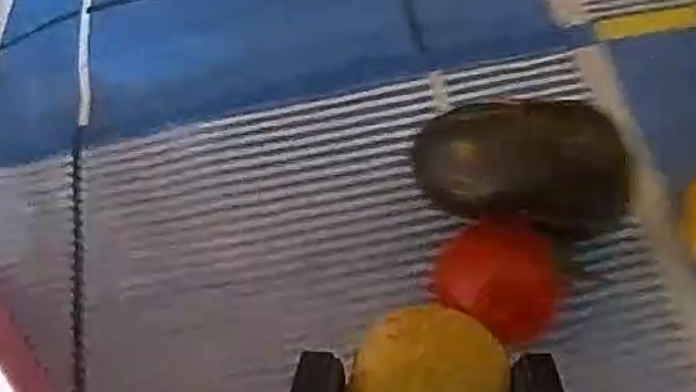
Would a 40 mm gap between the fingers be too small for the dark wrinkled fruit near <545, 162>?
Answer:
No
Which direction must the dark wrinkled fruit near <545, 162> be moved, horizontally, to be centred in the photograph?
Answer:
Left
